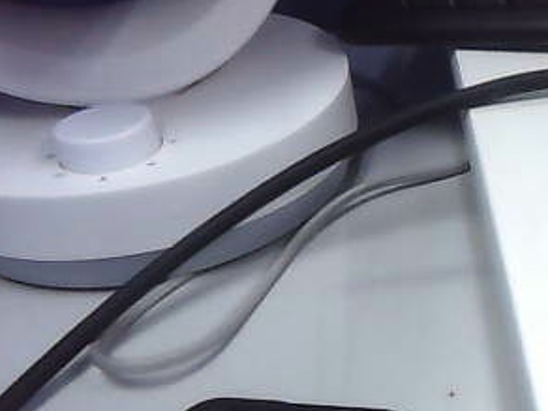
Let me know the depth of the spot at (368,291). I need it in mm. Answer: The spot at (368,291) appears at a camera distance of 329 millimeters.
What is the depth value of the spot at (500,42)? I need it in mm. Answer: The distance between the lens and the spot at (500,42) is 385 millimeters.
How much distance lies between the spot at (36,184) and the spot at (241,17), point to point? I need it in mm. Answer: The distance from the spot at (36,184) to the spot at (241,17) is 119 millimeters.
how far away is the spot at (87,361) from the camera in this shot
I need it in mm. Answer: The camera's distance to the spot at (87,361) comes out to 326 millimeters.
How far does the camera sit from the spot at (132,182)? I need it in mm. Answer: The estimated depth of the spot at (132,182) from the camera is 343 millimeters.
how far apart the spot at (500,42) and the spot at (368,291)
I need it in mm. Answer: The distance separating the spot at (500,42) and the spot at (368,291) is roughly 138 millimeters.
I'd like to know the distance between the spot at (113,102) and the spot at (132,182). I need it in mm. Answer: The spot at (113,102) and the spot at (132,182) sit about 58 millimeters from each other.
